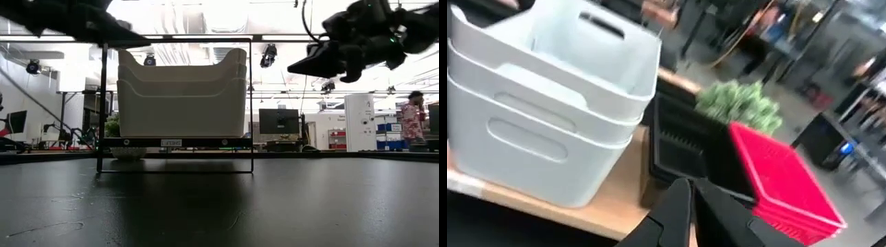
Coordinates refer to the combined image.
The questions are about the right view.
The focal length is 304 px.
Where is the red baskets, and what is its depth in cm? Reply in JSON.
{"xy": [781, 187], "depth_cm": 44.6}
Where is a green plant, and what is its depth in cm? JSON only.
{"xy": [740, 104], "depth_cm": 49.0}
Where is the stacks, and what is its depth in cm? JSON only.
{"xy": [551, 89], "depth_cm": 19.8}
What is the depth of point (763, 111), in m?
0.49
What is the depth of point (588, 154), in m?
0.23
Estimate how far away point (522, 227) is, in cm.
28.1
